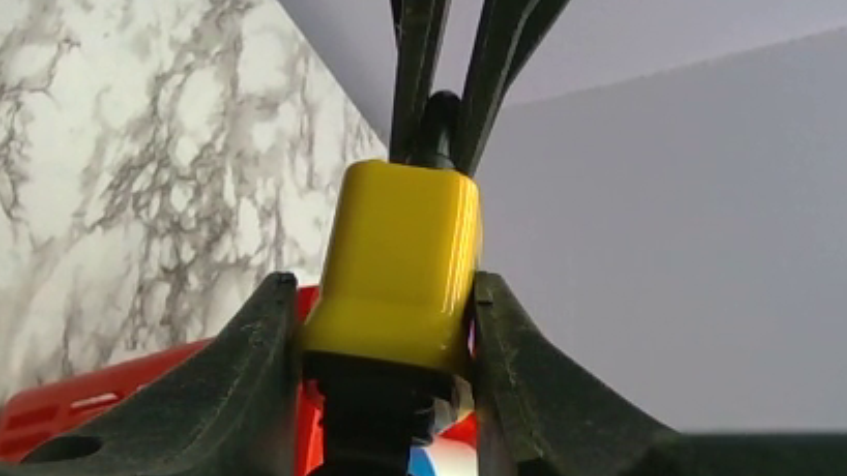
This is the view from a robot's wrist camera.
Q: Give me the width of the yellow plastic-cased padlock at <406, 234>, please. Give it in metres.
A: A gripper closing on the yellow plastic-cased padlock at <406, 234> needs an opening of about 0.023 m.
